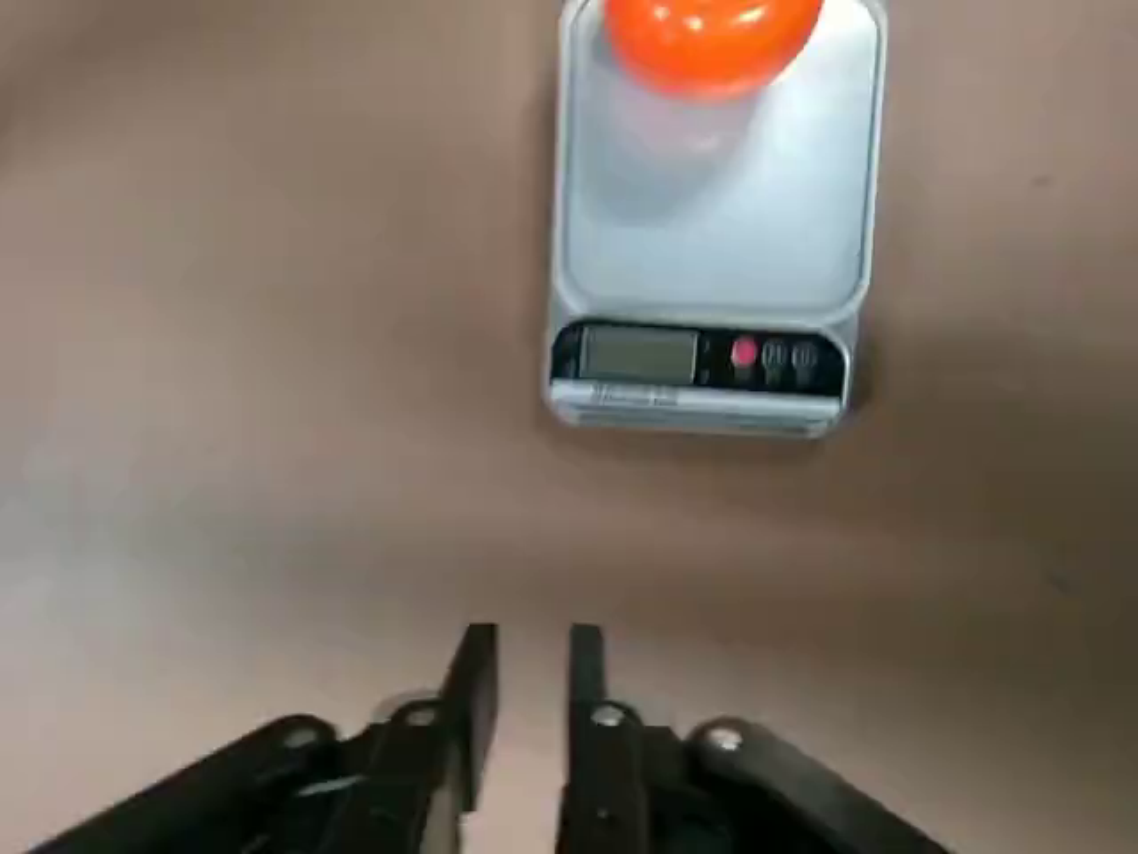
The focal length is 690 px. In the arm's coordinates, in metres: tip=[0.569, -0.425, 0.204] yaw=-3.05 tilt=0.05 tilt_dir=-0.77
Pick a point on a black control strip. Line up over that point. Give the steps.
Black control strip: pixel (694, 356)
Spot straight below the gripper: (577, 500)
Error right in the picture ≈ 0.058 m
Error up in the picture ≈ 0.073 m
Picture right, in the arm's axes = (cos(yaw), sin(yaw)) = (cos(-3.05), sin(-3.05)) = (-0.996, -0.091)
Picture up, in the arm's axes = (-sin(yaw), cos(yaw)) = (0.091, -0.996)
Move = error right * picture right + error up * picture up = 0.058 * (-0.996, -0.091) + 0.073 * (0.091, -0.996) = (-0.051, -0.078) m
New position = tip + move = (0.569, -0.425) + (-0.051, -0.078) = (0.518, -0.503) m
Length of the move = sqrt((-0.051)^2 + (-0.078)^2) = 0.093 m
Lined up to begin with (within 0.02 m)? 0.093 >= 0.02, so no
